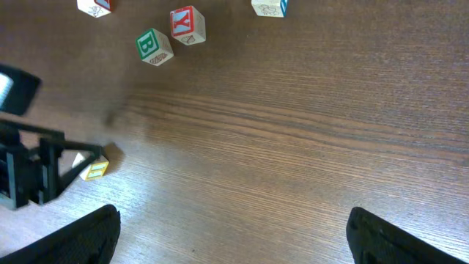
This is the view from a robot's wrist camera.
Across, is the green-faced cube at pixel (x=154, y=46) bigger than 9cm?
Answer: Nope
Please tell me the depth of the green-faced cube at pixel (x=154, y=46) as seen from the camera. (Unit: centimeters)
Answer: The depth is 28.9cm.
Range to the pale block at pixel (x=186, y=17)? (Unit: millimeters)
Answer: The camera is 274mm from the pale block at pixel (x=186, y=17).
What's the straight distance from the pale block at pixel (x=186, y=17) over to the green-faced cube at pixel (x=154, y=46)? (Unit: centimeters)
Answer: ~5.3cm
